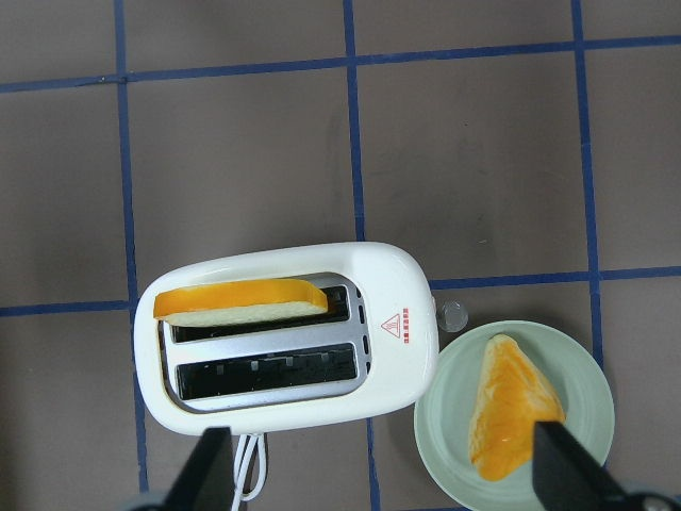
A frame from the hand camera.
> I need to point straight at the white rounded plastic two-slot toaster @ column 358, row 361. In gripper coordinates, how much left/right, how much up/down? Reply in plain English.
The sideways and vertical offset from the gripper's axis to the white rounded plastic two-slot toaster @ column 358, row 361 is 0.1 centimeters left and 4.0 centimeters down.
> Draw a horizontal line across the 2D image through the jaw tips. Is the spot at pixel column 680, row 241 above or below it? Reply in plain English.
In the 2D image, the spot at pixel column 680, row 241 is above the jaw tips.
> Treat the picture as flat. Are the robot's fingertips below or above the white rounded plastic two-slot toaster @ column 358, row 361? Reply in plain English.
In the picture, the robot's fingertips are below the white rounded plastic two-slot toaster @ column 358, row 361.
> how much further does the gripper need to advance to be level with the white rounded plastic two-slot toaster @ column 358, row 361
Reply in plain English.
The axial distance from the jaws to the white rounded plastic two-slot toaster @ column 358, row 361 is 19.3 centimeters.
